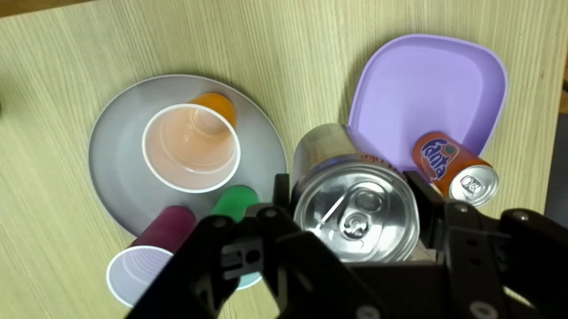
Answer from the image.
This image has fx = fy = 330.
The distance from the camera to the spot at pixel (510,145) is 45.0 centimeters.
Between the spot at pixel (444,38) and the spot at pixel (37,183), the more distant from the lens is the spot at pixel (37,183).
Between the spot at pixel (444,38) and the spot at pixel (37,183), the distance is 56.5 centimeters.
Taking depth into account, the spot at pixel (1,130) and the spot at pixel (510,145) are 68.4 centimeters apart.
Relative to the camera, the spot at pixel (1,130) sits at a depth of 42.7 centimeters.
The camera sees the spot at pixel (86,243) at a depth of 49.6 centimeters.
